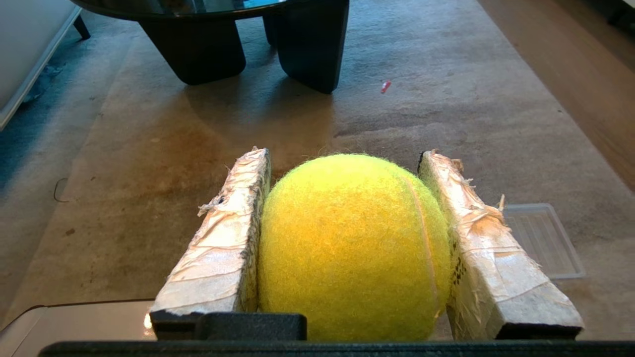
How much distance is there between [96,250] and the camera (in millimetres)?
815

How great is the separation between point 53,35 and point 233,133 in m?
0.748

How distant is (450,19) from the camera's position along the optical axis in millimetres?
1327

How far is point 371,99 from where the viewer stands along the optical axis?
1.068 meters

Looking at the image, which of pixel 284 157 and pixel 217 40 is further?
pixel 217 40

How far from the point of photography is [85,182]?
948mm

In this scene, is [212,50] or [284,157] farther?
[212,50]

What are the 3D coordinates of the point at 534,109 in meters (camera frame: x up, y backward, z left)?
(0.225, -0.998, -0.693)

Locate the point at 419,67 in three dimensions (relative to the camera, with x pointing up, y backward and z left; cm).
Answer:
(41.2, -115.4, -37.6)

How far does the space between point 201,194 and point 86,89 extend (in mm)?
754

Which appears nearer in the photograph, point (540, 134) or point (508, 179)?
point (508, 179)

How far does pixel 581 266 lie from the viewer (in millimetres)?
708

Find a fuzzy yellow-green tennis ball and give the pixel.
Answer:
[352,248]

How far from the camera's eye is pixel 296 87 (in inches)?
44.56

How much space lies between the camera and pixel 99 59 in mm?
1322

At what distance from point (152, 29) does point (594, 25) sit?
1649 mm

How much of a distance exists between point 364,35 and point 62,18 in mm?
1132

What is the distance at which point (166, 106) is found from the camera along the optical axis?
1.118 meters
